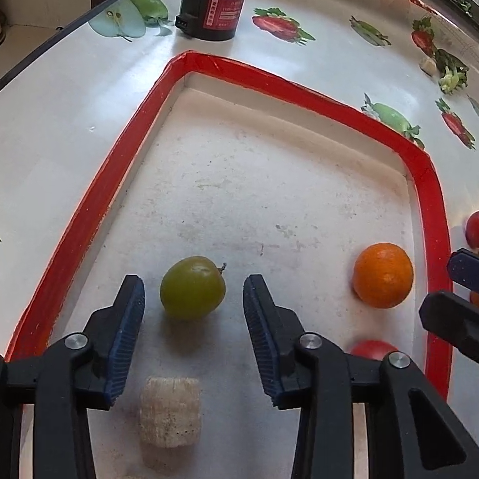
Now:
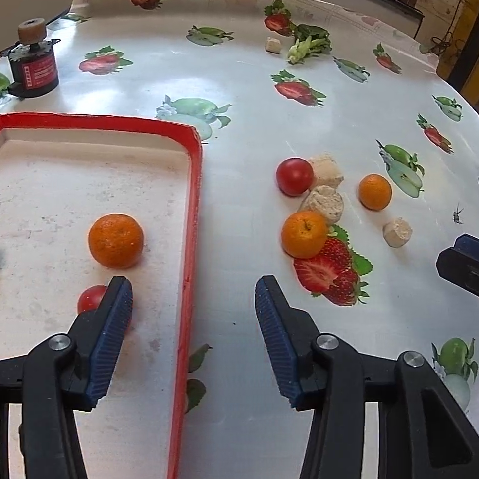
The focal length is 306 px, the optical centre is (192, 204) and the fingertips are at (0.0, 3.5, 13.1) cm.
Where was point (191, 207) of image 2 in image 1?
[432, 247]
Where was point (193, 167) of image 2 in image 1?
[424, 199]
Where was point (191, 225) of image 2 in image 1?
[439, 270]
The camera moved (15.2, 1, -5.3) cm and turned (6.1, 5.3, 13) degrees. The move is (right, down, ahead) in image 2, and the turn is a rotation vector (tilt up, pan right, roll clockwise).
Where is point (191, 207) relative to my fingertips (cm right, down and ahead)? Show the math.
Match in image 1: (432, 247)
Lens distortion: too large to triangulate
Depth by eye: about 21.8 cm
Right of the camera = (x - centre x) * depth / focal length = (191 - 192) * 21.8 / 306 = -0.1 cm
Down from the camera = (y - centre y) * depth / focal length = (207 - 204) * 21.8 / 306 = 0.2 cm
From the fingertips = (right, down, depth) - fingertips = (-0.1, 0.2, 21.8) - (0.0, 3.5, 13.1) = (-0.1, -3.3, 8.7) cm
Would the fingertips close on that exact spot? no
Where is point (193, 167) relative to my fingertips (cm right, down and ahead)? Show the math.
Match in image 1: (424, 199)
Lens distortion: too large to triangulate
Depth by eye: about 24.9 cm
Right of the camera = (x - centre x) * depth / focal length = (193 - 192) * 24.9 / 306 = 0.1 cm
Down from the camera = (y - centre y) * depth / focal length = (167 - 204) * 24.9 / 306 = -3.0 cm
From the fingertips = (right, down, depth) - fingertips = (0.1, -3.0, 24.9) - (0.0, 3.5, 13.1) = (0.1, -6.5, 11.8) cm
Would the fingertips close on that exact spot? no
